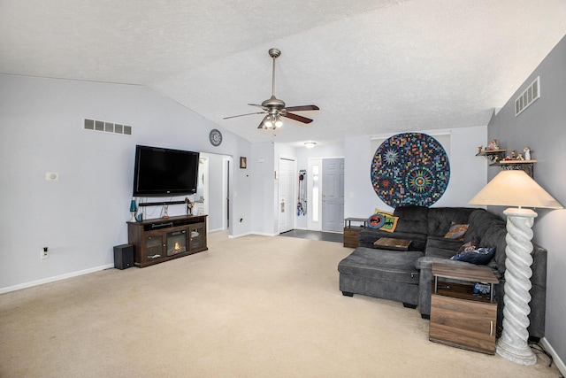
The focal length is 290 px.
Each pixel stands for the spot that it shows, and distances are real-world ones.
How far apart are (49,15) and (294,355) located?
3.33 meters

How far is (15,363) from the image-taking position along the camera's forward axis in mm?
2152

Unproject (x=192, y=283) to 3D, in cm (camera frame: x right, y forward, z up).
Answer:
(-119, 386, -124)

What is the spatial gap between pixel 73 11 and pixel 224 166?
5.81 meters

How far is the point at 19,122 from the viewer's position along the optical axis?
144 inches

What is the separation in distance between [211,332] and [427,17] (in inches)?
140

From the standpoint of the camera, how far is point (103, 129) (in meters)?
4.46

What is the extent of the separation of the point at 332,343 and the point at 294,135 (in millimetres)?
4895

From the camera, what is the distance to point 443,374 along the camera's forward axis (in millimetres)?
2020

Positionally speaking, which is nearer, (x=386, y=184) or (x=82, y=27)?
(x=82, y=27)

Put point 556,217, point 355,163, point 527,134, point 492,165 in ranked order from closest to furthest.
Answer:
point 556,217
point 527,134
point 492,165
point 355,163

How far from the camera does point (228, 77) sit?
4.42 m

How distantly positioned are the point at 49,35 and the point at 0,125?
1618 mm

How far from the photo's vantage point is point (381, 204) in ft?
20.2

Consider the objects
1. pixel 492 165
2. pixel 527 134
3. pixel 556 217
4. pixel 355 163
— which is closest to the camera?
pixel 556 217

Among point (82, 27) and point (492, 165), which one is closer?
point (82, 27)

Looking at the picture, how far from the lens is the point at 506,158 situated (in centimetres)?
296

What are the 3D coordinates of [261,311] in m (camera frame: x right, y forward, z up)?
(-0.22, 3.03, -1.26)

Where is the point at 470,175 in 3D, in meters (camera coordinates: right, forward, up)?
(3.45, 5.41, 0.24)

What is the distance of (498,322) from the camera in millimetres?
2582

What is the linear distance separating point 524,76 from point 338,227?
17.1 ft

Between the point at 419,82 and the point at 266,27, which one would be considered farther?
the point at 419,82

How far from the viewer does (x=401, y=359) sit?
2.21 m
